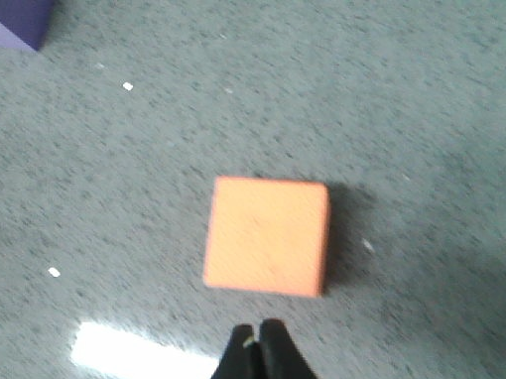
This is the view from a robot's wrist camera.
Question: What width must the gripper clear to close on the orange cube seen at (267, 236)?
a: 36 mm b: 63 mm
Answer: b

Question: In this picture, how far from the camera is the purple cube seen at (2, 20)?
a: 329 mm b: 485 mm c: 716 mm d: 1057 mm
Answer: a

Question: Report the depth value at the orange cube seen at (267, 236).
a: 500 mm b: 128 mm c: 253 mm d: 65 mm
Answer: c

